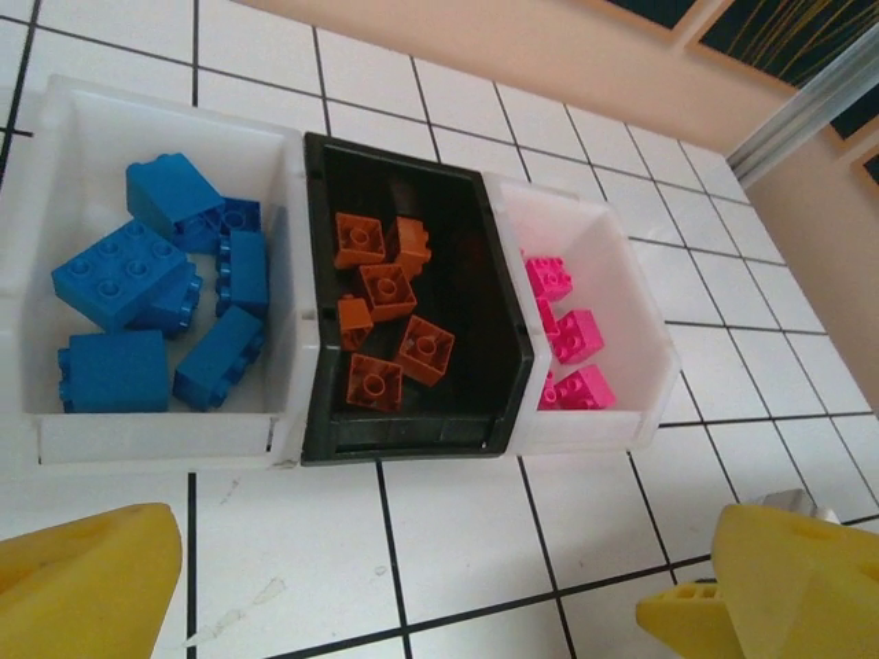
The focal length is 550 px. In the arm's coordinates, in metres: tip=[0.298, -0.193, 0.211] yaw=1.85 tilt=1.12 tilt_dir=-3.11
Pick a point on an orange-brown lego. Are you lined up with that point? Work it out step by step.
Orange-brown lego: pixel (426, 346)
Spot straight below the gripper: (238, 634)
Gap right in the picture ≈ 0.078 m
Gap up in the picture ≈ 0.164 m
Picture right, in the arm's axes = (cos(yaw), sin(yaw)) = (cos(1.85), sin(1.85)) = (-0.276, 0.961)
Picture up, in the arm's axes = (-sin(yaw), cos(yaw)) = (-0.961, -0.276)
Move = gap right × picture right + gap up × picture up = 0.078 × (-0.276, 0.961) + 0.164 × (-0.961, -0.276) = (-0.179, 0.030) m
New position = tip + move = (0.298, -0.193) + (-0.179, 0.030) = (0.119, -0.163) m
Length of the move = √((-0.179)² + 0.030²) = 0.181 m
Lined up (within 0.02 m)? 0.181 ≥ 0.02, so no
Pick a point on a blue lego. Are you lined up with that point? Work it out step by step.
Blue lego: pixel (214, 364)
Spot straight below the gripper: (238, 634)
Gap right in the picture ≈ -0.040 m
Gap up in the picture ≈ 0.113 m
Picture right, in the arm's axes = (cos(yaw), sin(yaw)) = (cos(1.85), sin(1.85)) = (-0.276, 0.961)
Picture up, in the arm's axes = (-sin(yaw), cos(yaw)) = (-0.961, -0.276)
Move = gap right × picture right + gap up × picture up = -0.040 × (-0.276, 0.961) + 0.113 × (-0.961, -0.276) = (-0.098, -0.070) m
New position = tip + move = (0.298, -0.193) + (-0.098, -0.070) = (0.200, -0.263) m
Length of the move = √((-0.098)² + (-0.070)²) = 0.120 m
Lined up (within 0.02 m)? 0.120 ≥ 0.02, so no
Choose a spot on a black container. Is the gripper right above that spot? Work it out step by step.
Black container: pixel (459, 418)
Spot straight below the gripper: (238, 634)
Gap right in the picture ≈ 0.089 m
Gap up in the picture ≈ 0.107 m
Picture right, in the arm's axes = (cos(yaw), sin(yaw)) = (cos(1.85), sin(1.85)) = (-0.276, 0.961)
Picture up, in the arm's axes = (-sin(yaw), cos(yaw)) = (-0.961, -0.276)
Move = gap right × picture right + gap up × picture up = 0.089 × (-0.276, 0.961) + 0.107 × (-0.961, -0.276) = (-0.127, 0.056) m
New position = tip + move = (0.298, -0.193) + (-0.127, 0.056) = (0.171, -0.137) m
Length of the move = √((-0.127)² + 0.056²) = 0.139 m
Lined up (within 0.02 m)? 0.139 ≥ 0.02, so no
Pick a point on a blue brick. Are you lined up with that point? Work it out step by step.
Blue brick: pixel (114, 280)
Spot straight below the gripper: (238, 634)
Gap right in the picture ≈ -0.091 m
Gap up in the picture ≈ 0.131 m
Picture right, in the arm's axes = (cos(yaw), sin(yaw)) = (cos(1.85), sin(1.85)) = (-0.276, 0.961)
Picture up, in the arm's axes = (-sin(yaw), cos(yaw)) = (-0.961, -0.276)
Move = gap right × picture right + gap up × picture up = -0.091 × (-0.276, 0.961) + 0.131 × (-0.961, -0.276) = (-0.101, -0.124) m
New position = tip + move = (0.298, -0.193) + (-0.101, -0.124) = (0.197, -0.317) m
Length of the move = √((-0.101)² + (-0.124)²) = 0.160 m
Lined up (within 0.02 m)? 0.160 ≥ 0.02, so no
